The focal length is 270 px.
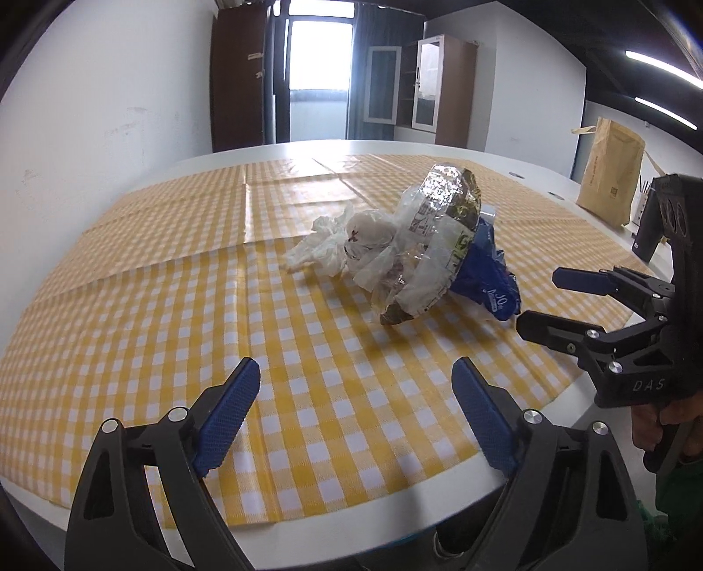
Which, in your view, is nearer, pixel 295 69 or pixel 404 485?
pixel 404 485

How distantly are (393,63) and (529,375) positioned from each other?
351.1 centimetres

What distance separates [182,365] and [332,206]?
11.99 inches

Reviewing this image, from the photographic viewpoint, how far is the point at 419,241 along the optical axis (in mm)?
183

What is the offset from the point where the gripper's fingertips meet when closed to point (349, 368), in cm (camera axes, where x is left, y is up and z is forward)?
(0.3, -1.5, 3.8)

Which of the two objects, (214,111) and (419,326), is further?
(214,111)

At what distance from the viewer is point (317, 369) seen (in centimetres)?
16.7

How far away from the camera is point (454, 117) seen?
2.09 metres

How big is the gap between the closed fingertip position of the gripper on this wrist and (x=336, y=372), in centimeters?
4.0

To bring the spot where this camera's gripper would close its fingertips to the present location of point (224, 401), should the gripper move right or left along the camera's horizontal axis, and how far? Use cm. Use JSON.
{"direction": "left", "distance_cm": 4.5}

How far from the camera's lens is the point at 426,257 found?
17.9 centimetres

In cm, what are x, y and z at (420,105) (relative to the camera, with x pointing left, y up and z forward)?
(-68.0, 192.4, 224.6)

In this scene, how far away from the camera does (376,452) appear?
12.5cm

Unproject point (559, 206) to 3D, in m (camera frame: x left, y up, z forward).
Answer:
(-0.573, 0.239, 0.571)

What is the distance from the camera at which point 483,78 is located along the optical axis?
1749mm

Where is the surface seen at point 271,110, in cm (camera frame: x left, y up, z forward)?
(97.2, 211.2, 252.7)

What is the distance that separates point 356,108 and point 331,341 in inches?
135.68

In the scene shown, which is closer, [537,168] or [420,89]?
[537,168]

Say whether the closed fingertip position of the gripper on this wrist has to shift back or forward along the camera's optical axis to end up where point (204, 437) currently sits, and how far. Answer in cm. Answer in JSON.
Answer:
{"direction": "back", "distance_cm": 6.5}

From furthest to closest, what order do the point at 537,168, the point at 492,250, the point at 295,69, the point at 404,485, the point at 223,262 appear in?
the point at 295,69 → the point at 537,168 → the point at 223,262 → the point at 492,250 → the point at 404,485

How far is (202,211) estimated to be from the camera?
1.228 ft

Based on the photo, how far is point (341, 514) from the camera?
0.10 m

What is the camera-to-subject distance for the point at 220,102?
1.60m

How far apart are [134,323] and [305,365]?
165 mm

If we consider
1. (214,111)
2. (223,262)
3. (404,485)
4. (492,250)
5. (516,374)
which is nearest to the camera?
(404,485)

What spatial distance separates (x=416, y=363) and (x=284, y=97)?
3.45 m

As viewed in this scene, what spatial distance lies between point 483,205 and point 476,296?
5.41 inches
